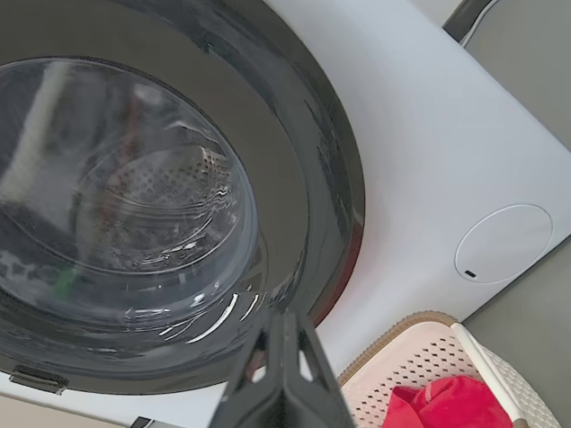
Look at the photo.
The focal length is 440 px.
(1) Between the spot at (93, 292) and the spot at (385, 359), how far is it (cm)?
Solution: 37.2
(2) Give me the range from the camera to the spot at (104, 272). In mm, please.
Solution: 530
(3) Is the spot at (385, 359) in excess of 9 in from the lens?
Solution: Yep
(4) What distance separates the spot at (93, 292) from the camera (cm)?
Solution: 53.6
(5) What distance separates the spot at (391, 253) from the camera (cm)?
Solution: 55.0
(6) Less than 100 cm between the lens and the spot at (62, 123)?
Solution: Yep
